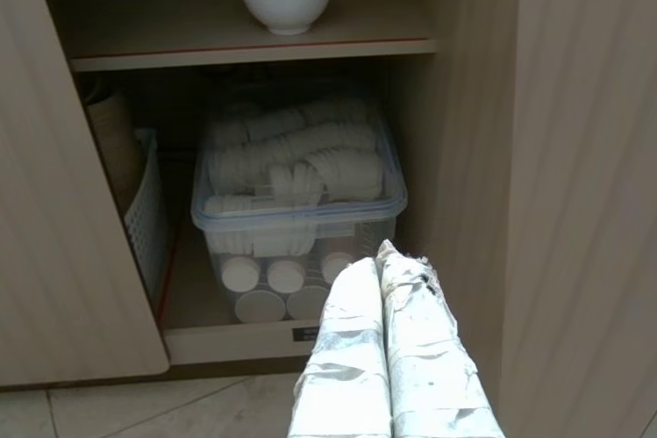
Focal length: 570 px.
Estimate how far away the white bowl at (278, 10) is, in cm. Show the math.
Actual span ≈ 9.0 cm
Edge pixels: (249, 10), (324, 10)
Apparent span = 324 - 249 = 75 px
Depth = focal length × actual span / apparent span = 570 × 9.0 / 75 = 68.4 cm
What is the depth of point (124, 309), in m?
0.788
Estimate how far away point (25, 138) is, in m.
0.598
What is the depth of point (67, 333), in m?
0.815
